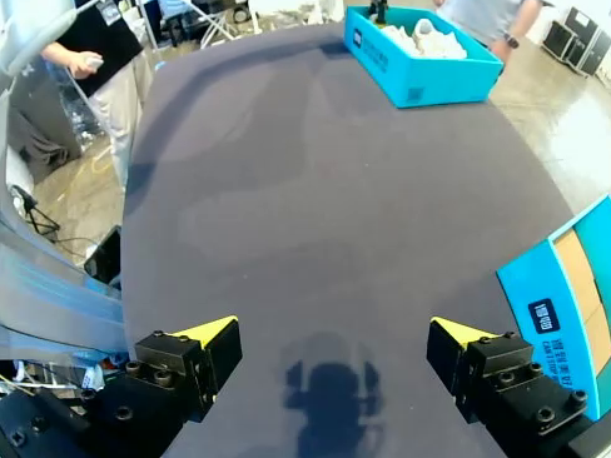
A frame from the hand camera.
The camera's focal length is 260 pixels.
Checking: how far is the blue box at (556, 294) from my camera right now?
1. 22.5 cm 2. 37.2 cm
1
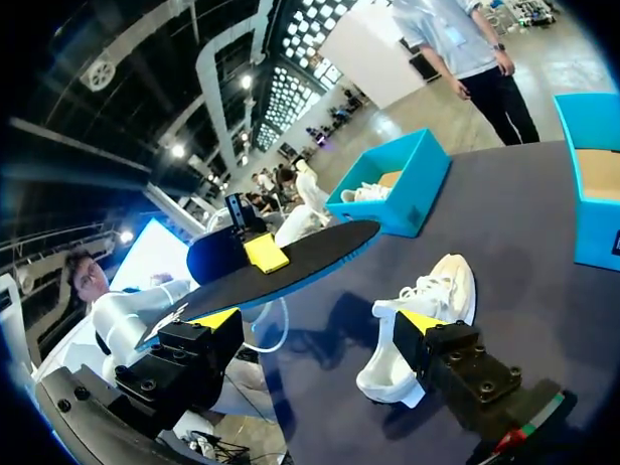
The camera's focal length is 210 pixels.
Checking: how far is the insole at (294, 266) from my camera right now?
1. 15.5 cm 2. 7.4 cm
1
